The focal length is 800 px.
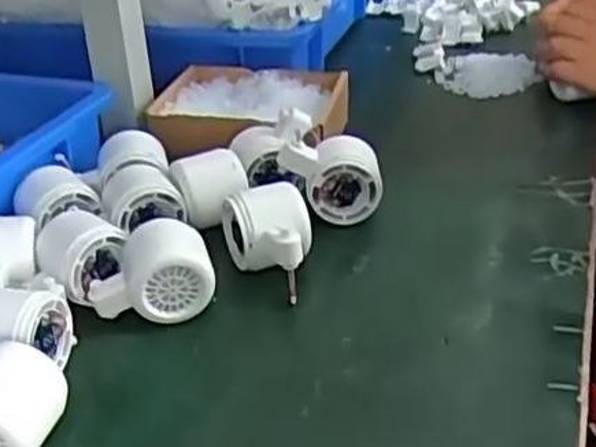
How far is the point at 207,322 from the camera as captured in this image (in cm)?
55.9

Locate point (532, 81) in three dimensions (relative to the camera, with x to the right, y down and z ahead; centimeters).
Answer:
(26.9, -16.3, 93.5)

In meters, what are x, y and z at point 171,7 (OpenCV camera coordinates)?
(-0.138, -0.237, 0.877)

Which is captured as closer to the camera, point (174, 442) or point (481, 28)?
point (174, 442)

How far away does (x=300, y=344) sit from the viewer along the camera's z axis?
0.534 m

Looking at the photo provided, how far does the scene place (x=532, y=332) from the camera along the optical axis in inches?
20.59

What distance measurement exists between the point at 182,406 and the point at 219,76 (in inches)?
17.82

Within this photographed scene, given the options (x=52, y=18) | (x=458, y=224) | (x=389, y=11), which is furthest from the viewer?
(x=389, y=11)

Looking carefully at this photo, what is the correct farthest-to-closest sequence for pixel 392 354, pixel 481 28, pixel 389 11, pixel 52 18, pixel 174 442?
pixel 389 11 → pixel 481 28 → pixel 52 18 → pixel 392 354 → pixel 174 442

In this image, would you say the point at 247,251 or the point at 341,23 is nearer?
the point at 247,251

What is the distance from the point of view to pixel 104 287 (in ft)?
1.805

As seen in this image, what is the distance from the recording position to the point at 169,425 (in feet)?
1.567

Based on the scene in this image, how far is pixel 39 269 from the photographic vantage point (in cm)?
57.0

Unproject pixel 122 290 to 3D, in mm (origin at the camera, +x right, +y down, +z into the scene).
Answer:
(-121, 46, 550)

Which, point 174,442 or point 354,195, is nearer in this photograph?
point 174,442

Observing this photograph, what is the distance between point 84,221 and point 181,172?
98mm

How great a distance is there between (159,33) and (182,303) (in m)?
0.411

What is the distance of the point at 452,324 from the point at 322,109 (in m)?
0.346

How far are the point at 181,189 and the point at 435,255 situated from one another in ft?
0.664

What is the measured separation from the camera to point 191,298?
55.0 centimetres

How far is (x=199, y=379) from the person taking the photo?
508 millimetres

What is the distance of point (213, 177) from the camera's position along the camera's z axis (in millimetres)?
641

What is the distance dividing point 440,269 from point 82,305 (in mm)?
261
